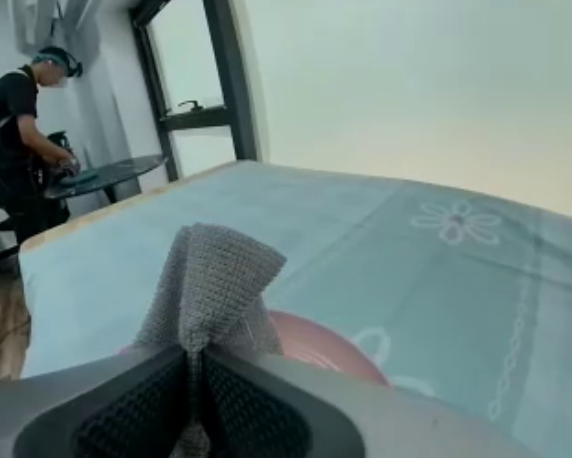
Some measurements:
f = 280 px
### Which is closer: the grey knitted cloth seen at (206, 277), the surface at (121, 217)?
The grey knitted cloth seen at (206, 277)

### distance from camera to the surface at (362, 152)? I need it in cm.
100.9 centimeters

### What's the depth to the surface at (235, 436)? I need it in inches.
2.6 inches

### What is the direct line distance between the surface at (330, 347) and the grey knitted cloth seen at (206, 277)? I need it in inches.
7.2 inches

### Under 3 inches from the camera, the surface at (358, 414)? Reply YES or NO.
YES

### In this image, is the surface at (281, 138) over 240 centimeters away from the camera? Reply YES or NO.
NO

